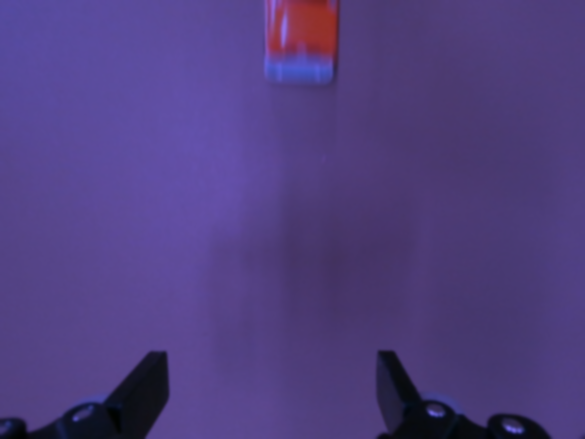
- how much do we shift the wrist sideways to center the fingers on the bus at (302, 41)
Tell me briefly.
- For the bus at (302, 41): 1.5 cm right.
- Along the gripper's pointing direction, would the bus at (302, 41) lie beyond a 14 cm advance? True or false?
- false
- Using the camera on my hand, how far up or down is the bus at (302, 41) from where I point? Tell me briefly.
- Target offset 18.1 cm up.
